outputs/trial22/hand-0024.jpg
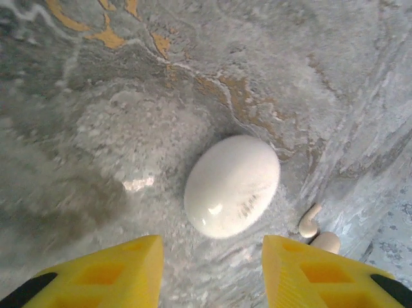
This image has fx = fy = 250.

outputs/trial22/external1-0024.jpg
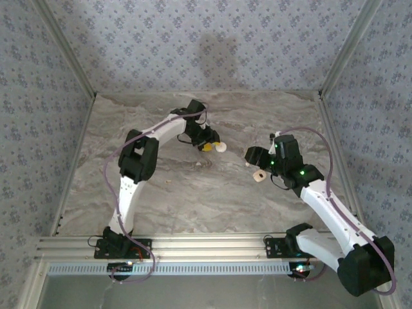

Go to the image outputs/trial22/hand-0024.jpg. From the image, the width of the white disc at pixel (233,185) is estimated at 4.7 cm.
